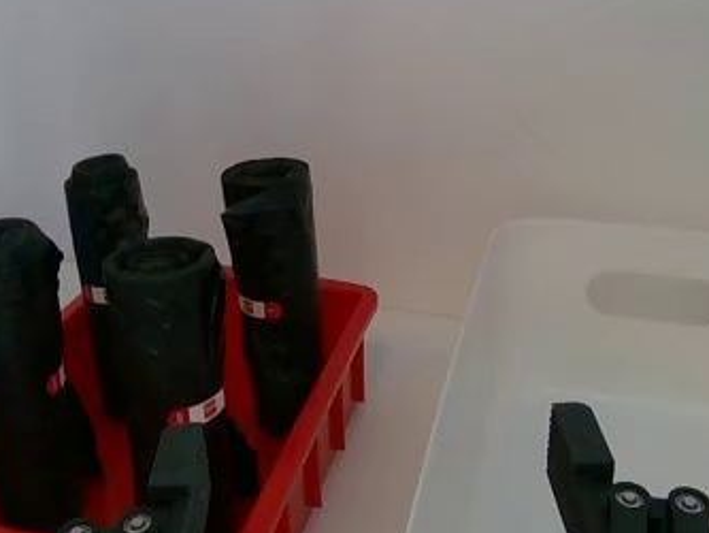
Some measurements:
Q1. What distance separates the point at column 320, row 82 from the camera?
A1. Roughly 56.6 centimeters.

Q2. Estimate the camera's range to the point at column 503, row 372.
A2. Close to 51.3 centimeters.

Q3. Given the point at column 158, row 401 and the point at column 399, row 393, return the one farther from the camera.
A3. The point at column 399, row 393 is farther.

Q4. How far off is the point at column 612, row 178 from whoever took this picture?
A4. Its depth is about 53.8 centimeters.

